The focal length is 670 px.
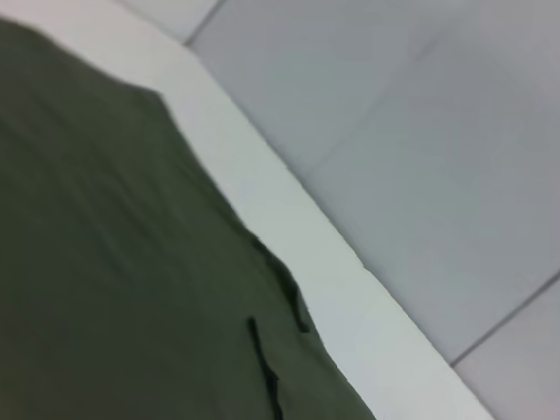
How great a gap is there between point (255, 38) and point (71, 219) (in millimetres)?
874

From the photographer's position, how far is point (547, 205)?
0.954m

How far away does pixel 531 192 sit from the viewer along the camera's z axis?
96.8 cm

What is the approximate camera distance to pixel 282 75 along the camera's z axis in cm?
123.5

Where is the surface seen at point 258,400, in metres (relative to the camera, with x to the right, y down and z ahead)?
(-0.015, 0.135, 0.474)

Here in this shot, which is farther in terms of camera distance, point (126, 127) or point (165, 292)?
point (126, 127)

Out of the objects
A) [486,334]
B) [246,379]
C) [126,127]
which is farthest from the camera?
[486,334]

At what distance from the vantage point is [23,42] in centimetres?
68.6

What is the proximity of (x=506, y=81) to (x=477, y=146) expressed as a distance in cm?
10.2

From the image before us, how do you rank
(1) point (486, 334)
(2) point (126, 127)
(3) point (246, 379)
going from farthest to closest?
(1) point (486, 334)
(2) point (126, 127)
(3) point (246, 379)

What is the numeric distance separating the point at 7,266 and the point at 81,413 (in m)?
0.101

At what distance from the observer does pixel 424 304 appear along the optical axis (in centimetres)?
102.3

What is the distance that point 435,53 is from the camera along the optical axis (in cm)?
107.6

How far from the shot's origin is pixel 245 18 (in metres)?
1.295

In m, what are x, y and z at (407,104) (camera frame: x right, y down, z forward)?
(0.203, -0.168, 1.090)

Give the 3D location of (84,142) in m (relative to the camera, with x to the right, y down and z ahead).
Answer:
(-0.173, -0.060, 0.598)

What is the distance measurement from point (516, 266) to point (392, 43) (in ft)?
1.354

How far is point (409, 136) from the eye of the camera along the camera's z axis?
1.081 metres

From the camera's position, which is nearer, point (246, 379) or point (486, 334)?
point (246, 379)

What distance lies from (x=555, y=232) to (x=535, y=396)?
223 mm

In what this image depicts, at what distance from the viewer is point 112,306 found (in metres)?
0.429

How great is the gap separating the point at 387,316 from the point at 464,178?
0.246 metres

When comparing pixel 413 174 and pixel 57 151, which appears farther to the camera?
pixel 413 174
